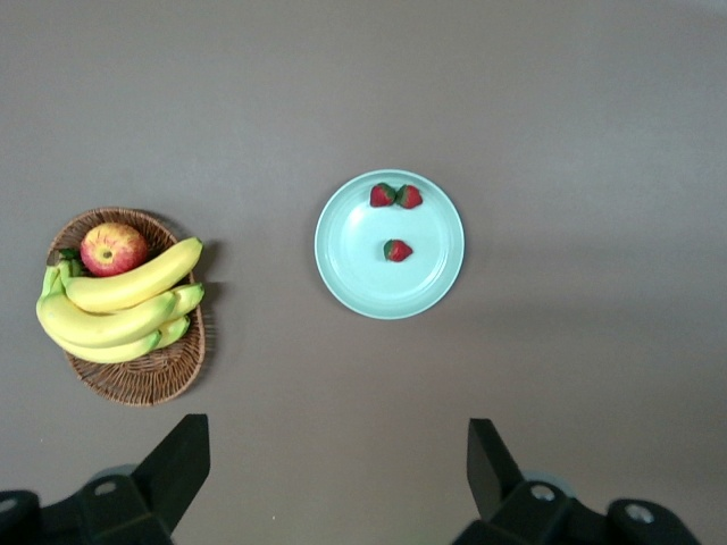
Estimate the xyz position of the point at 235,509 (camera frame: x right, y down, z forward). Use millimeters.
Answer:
(-204, 361, 680)

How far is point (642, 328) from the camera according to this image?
24.53 inches

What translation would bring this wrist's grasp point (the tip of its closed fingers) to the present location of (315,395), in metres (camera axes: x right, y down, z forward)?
(-0.066, 0.112, 0.483)

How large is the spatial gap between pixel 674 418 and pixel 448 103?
0.561m

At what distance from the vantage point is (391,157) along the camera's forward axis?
0.592 m

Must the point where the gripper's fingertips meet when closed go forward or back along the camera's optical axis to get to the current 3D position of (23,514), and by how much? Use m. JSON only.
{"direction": "back", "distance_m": 0.070}

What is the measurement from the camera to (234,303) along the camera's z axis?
0.627 metres

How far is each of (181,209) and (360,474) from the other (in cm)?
46.8

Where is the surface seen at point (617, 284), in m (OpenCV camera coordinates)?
(0.351, 0.010, 0.614)

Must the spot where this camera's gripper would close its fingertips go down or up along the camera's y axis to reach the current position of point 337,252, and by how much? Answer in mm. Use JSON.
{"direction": "up", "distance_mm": 96}

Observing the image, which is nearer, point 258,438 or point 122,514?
point 122,514

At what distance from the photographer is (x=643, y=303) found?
0.618 metres

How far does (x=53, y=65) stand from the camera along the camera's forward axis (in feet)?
1.896

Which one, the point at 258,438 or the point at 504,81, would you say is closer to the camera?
the point at 504,81

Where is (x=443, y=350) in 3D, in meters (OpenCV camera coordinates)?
(0.110, 0.105, 0.633)

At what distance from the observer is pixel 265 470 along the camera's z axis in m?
0.668

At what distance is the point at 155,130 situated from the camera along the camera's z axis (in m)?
0.590

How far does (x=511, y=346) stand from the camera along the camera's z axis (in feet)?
2.067

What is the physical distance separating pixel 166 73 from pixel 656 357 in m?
0.785

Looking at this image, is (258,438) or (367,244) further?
(258,438)

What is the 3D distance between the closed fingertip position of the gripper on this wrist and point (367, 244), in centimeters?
45.5

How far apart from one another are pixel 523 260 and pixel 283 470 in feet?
1.548

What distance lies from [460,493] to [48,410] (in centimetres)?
63.7

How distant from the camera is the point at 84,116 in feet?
1.929

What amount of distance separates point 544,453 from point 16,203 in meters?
0.840

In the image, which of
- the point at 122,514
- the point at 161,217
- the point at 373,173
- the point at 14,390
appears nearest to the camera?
the point at 122,514

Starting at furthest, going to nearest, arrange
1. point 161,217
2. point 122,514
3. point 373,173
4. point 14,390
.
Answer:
point 14,390 > point 161,217 > point 373,173 > point 122,514
